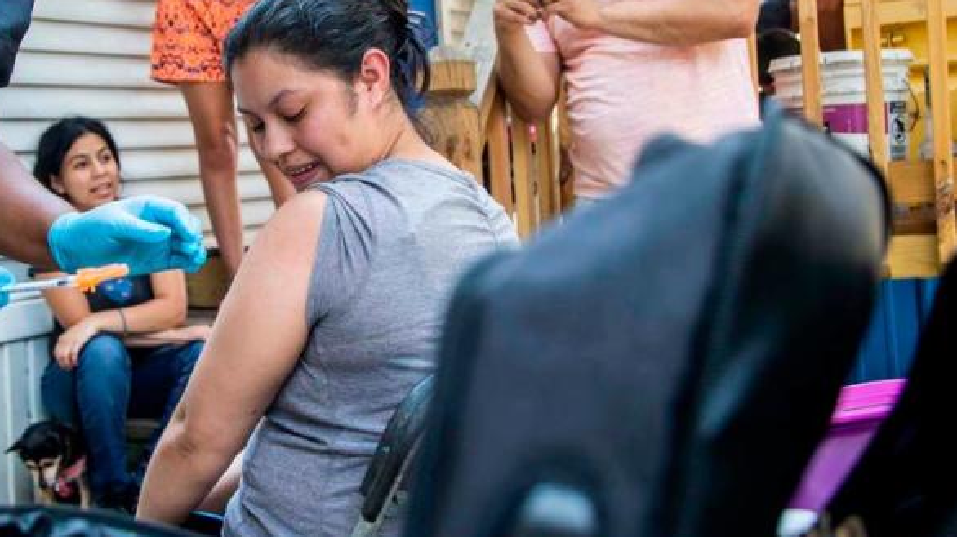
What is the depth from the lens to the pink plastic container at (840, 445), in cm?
118.6
